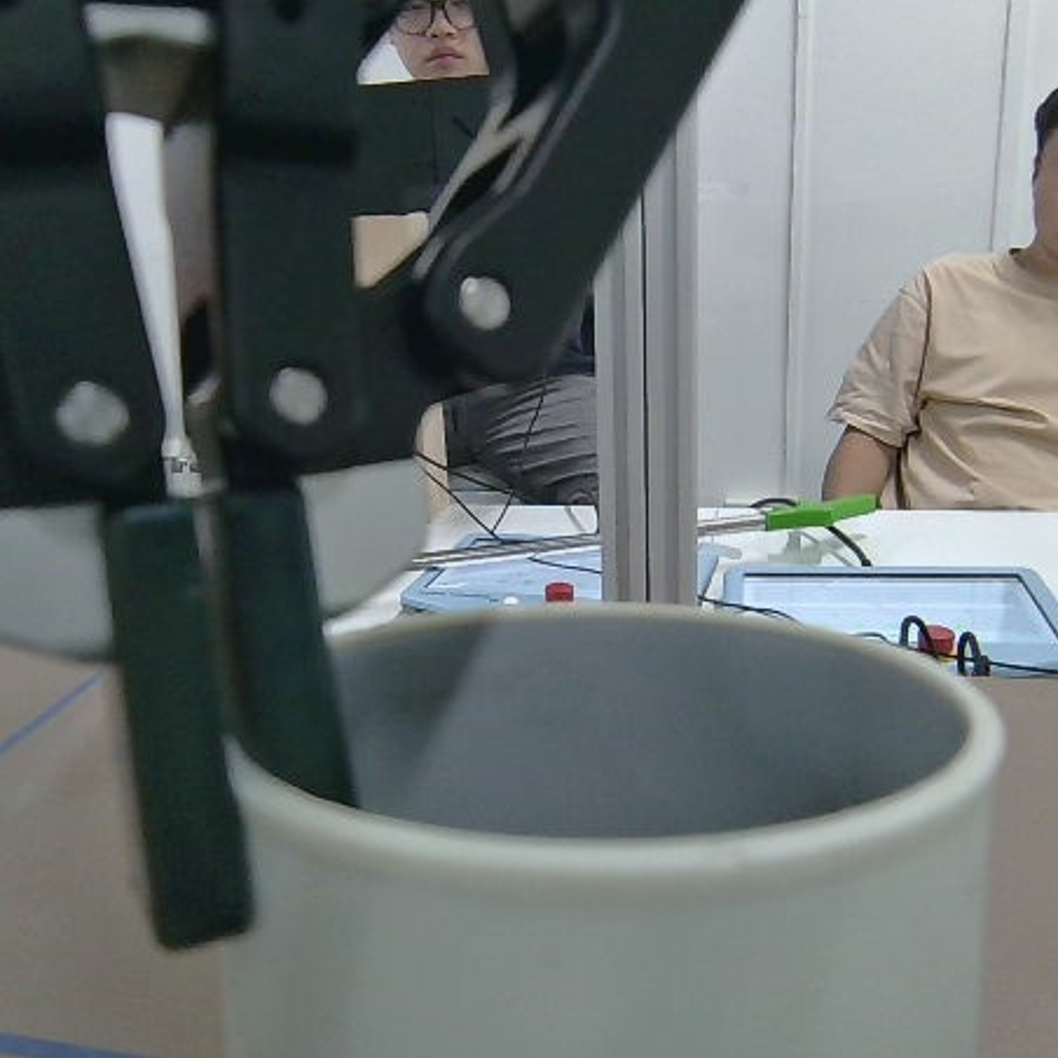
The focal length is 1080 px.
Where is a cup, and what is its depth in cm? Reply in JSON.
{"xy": [651, 846], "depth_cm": 9.4}
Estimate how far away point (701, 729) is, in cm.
16.9
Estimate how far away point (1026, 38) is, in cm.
223.4
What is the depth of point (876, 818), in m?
0.099
